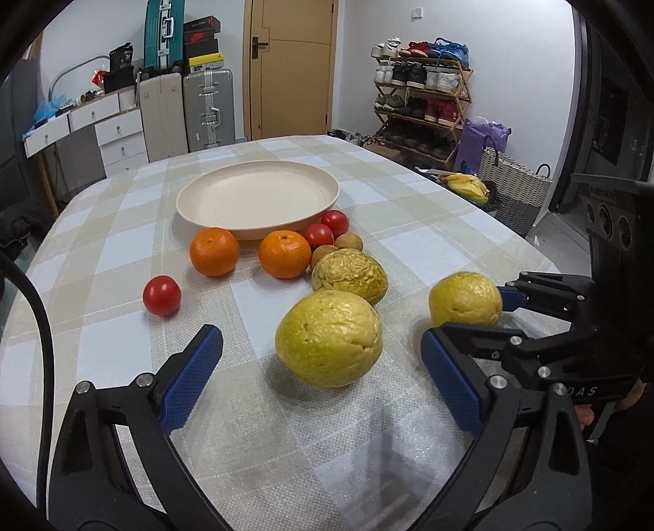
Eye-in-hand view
Range to the surface at column 388, row 211?
A: 198 mm B: 343 mm C: 115 mm D: 593 mm
-> B: 343 mm
am i right that the surface at column 272, row 101 is further from camera than the surface at column 169, row 262
A: No B: Yes
-> B: Yes
Tell me the distance from the camera to the surface at column 251, row 278.
A: 224 mm B: 128 mm C: 391 mm D: 74 mm
-> A: 224 mm
Range to the surface at column 292, row 278?
A: 226 mm B: 460 mm
-> A: 226 mm
Estimate the camera's range to the surface at column 446, row 168.
A: 1020 mm B: 1540 mm
-> B: 1540 mm
Along the viewing direction, how far away is the surface at column 330, row 126?
A: 9647 mm B: 2682 mm C: 5087 mm D: 1414 mm
-> B: 2682 mm
Checking: how far is the surface at column 388, row 211 from the surface at column 330, row 126?
A: 2762 mm B: 11841 mm C: 5719 mm D: 1334 mm
-> A: 2762 mm
